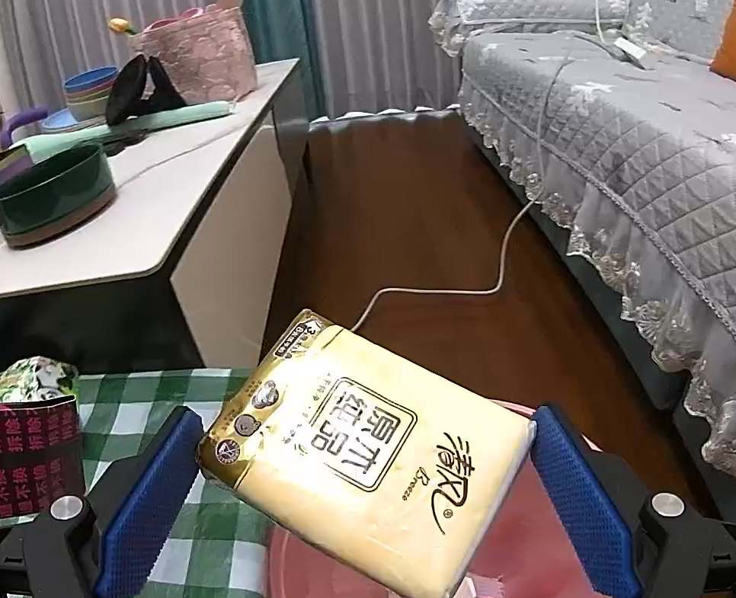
Point (412, 376) vs point (401, 588), which is nearer the lens? Use a full sentence. Answer: Measured from the camera, the closer of point (412, 376) and point (401, 588) is point (401, 588).
Estimate depth: point (219, 43). Use a full sentence. Answer: Point (219, 43) appears at a camera distance of 721 mm.
How far from the camera would you say point (232, 581) is? Use a full sentence. Answer: Along the camera's viewing axis, point (232, 581) is 219 mm out.
Please tell me the depth of point (618, 225) as seen from the camera. Use a full sentence. Answer: Point (618, 225) appears at a camera distance of 605 mm.
Depth estimate for point (492, 596), please. Use a full sentence. Answer: The image puts point (492, 596) at a depth of 432 mm.
How far is point (717, 363) from me, looking through this camera? Use a full sentence. Answer: The camera sees point (717, 363) at a depth of 404 mm.
